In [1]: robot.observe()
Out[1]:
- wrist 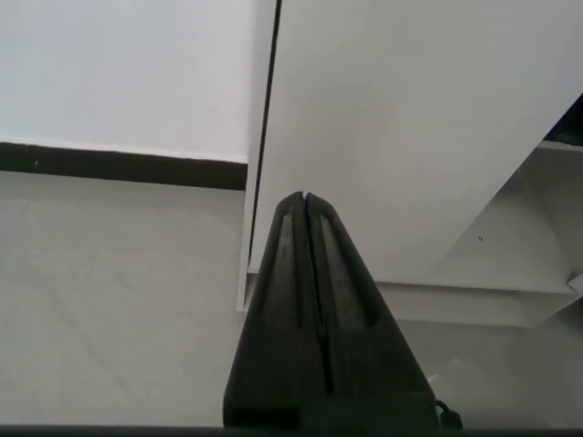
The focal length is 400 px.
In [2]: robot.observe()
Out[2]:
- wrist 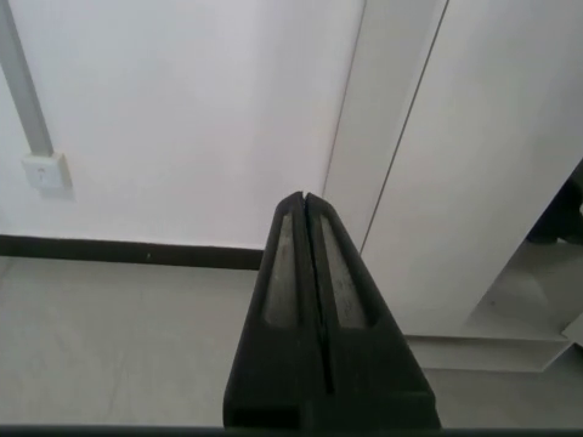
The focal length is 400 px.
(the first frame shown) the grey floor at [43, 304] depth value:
63.8 cm
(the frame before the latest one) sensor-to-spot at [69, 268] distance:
67.9 cm
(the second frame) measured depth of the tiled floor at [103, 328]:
89.2 cm
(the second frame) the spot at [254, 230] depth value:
99.6 cm
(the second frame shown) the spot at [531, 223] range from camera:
64.9 cm
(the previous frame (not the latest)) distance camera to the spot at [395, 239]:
51.8 cm
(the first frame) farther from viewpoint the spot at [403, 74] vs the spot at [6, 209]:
the spot at [6, 209]
